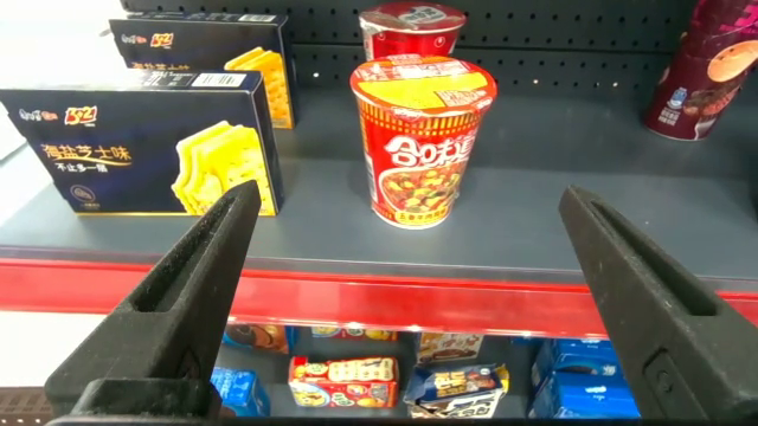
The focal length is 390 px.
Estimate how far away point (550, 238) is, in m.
0.277
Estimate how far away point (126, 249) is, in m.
0.261
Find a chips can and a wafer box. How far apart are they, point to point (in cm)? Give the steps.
Chips can: at (704, 77), depth ≈ 34.2 cm
Wafer box: at (204, 42), depth ≈ 32.9 cm
Gap in the image plane ≈ 44.2 cm
Depth gap = 34.2 − 32.9 = 1.3 cm
Straight-line distance = √(gap in the image plane² + depth gap²) = √(44.2² + 1.3²) = 44.2 cm
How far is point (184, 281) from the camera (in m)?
0.085
